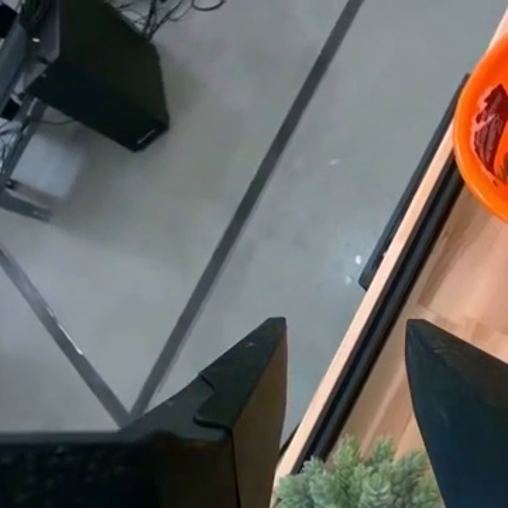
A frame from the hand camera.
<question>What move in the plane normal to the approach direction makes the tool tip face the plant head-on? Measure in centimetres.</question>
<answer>Before approaching the plant, the arm must first move 2.5 cm right and 18.5 cm down.</answer>
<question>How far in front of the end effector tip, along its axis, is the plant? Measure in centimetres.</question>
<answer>Moving straight along its axis, the tool tip reaches the level of the plant after 13.5 cm.</answer>
